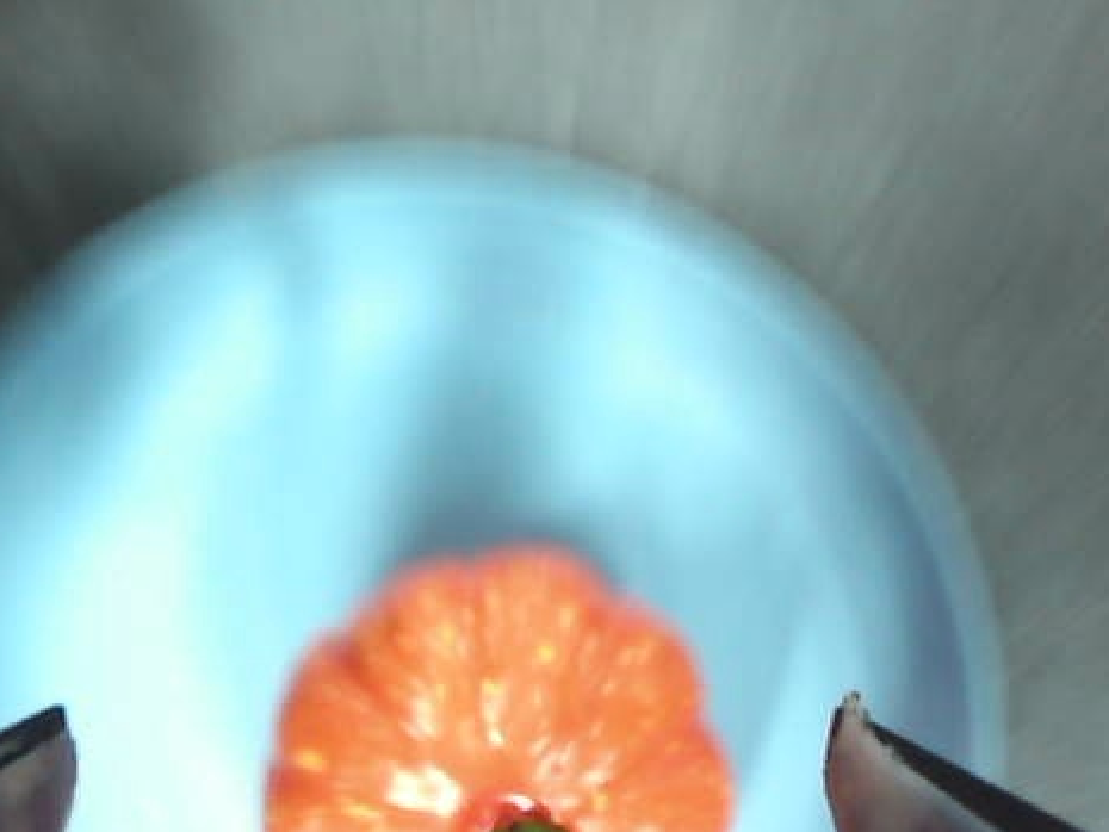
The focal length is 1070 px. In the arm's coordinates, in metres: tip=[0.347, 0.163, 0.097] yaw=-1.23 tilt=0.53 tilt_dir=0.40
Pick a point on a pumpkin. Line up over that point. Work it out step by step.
Pumpkin: at (497, 783)
Going straight down, the gripper lands at: (458, 729)
Offset right in the image: about 0.006 m
Offset up in the image: about -0.008 m
Image right, in the arm's axes = (cos(yaw), sin(yaw)) = (cos(-1.23), sin(-1.23)) = (0.334, -0.942)
Image up, in the arm's axes = (-sin(yaw), cos(yaw)) = (0.942, 0.334)
Move = offset right * image right + offset up * image up = 0.006 * (0.334, -0.942) + (-0.008) * (0.942, 0.334) = (-0.006, -0.008) m
Target = tip + move = (0.347, 0.163) + (-0.006, -0.008) = (0.341, 0.155) m
Length of the move = sqrt((-0.006)^2 + (-0.008)^2) = 0.010 m
Lined up to begin with (within 0.02 m)? 0.010 < 0.02, so yes
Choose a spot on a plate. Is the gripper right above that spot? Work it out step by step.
Plate: at (153, 437)
Going straight down, the gripper lands at: (458, 729)
Offset right in the image: about -0.062 m
Offset up in the image: about 0.055 m
Image right, in the arm's axes = (cos(yaw), sin(yaw)) = (cos(-1.23), sin(-1.23)) = (0.334, -0.942)
Image up, in the arm's axes = (-sin(yaw), cos(yaw)) = (0.942, 0.334)
Move = offset right * image right + offset up * image up = -0.062 * (0.334, -0.942) + 0.055 * (0.942, 0.334) = (0.031, 0.077) m
Target = tip + move = (0.347, 0.163) + (0.031, 0.077) = (0.378, 0.240) m
Length of the move = sqrt(0.031^2 + 0.077^2) = 0.083 m
Lined up (within 0.02 m)? 0.083 >= 0.02, so no
